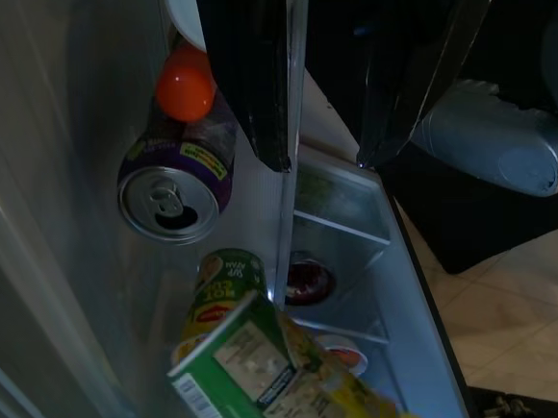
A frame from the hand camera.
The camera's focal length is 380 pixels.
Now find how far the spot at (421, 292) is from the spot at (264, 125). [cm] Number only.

77.3

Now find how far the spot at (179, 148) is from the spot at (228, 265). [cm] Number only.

17.7

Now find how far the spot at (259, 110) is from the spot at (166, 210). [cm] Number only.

13.0

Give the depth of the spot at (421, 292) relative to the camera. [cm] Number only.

77.2

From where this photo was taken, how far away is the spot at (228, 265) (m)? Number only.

0.346

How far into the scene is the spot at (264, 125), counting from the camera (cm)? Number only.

8.4

